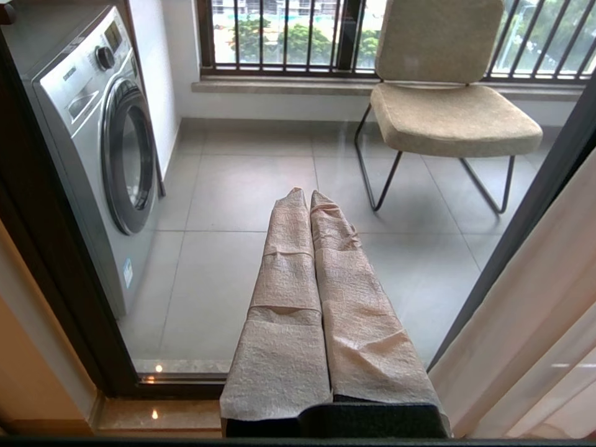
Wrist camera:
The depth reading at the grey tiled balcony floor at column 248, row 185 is 5.9ft.
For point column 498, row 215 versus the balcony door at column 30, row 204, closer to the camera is the balcony door at column 30, row 204.
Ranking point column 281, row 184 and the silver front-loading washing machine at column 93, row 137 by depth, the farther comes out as point column 281, row 184.
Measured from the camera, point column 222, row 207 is 5.5ft away.
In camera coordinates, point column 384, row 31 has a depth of 5.4ft.
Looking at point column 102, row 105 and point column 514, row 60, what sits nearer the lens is point column 102, row 105.
